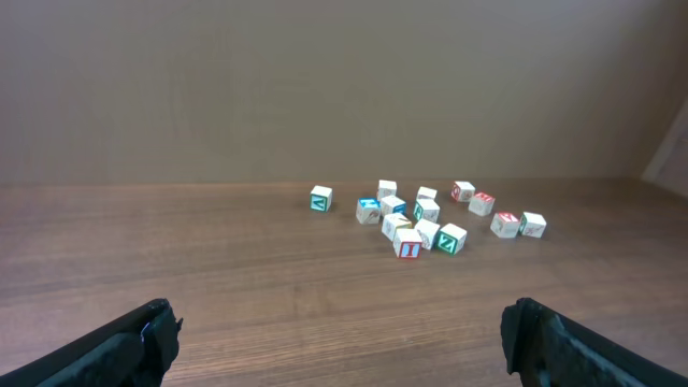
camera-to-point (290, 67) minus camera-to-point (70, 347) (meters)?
Something like 0.493 m.
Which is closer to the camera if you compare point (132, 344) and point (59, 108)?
Looks like point (132, 344).
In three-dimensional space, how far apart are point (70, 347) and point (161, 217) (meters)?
~0.491 m
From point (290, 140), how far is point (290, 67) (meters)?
Just about 0.124 m.
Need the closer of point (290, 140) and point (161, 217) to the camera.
That's point (161, 217).
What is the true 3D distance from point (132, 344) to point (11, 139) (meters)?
That's roughly 0.632 m.
